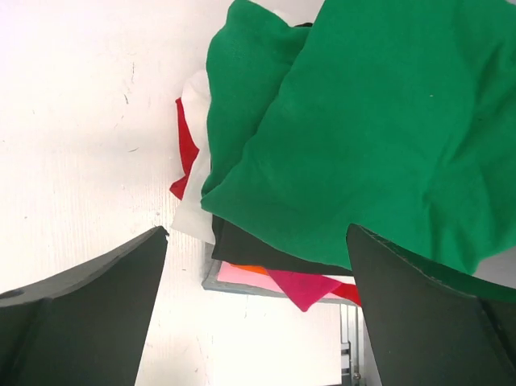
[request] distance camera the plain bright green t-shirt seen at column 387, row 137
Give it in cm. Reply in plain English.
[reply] The depth of the plain bright green t-shirt seen at column 387, row 137 is 19.8 centimeters.
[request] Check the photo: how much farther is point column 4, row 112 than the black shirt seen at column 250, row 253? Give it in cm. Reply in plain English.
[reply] Along the optical axis, point column 4, row 112 is offset behind the black shirt seen at column 250, row 253 by 12.7 centimeters.
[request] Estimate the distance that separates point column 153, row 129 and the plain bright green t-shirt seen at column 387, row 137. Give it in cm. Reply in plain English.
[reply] From point column 153, row 129 to the plain bright green t-shirt seen at column 387, row 137 it is 32.2 centimeters.
